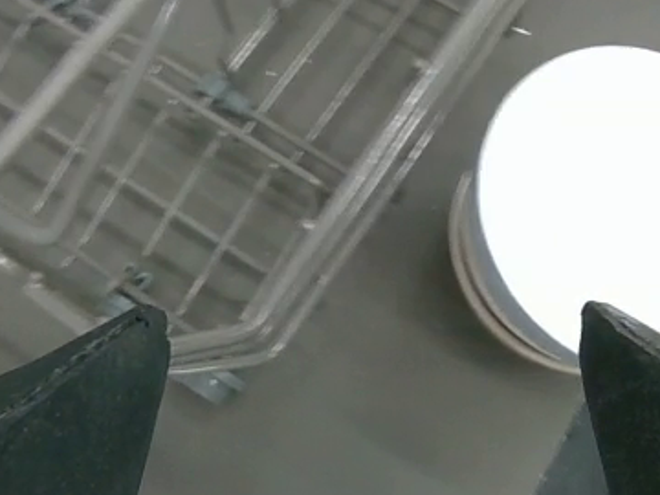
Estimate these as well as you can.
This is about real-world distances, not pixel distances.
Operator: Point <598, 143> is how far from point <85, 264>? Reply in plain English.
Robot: Looks like 10.0 inches.
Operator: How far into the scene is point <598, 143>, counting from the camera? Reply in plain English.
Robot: 9.6 inches, roughly.
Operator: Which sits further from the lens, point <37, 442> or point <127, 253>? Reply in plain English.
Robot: Point <127, 253> lies farther out.
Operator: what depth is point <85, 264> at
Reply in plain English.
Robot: 14.5 inches from the camera.
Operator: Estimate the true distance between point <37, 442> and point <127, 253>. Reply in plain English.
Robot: It's about 11.1 inches.
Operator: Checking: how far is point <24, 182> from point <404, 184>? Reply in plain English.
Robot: The distance is about 7.9 inches.
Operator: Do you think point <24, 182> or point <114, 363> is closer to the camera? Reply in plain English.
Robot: Pretty sure it's point <114, 363>.
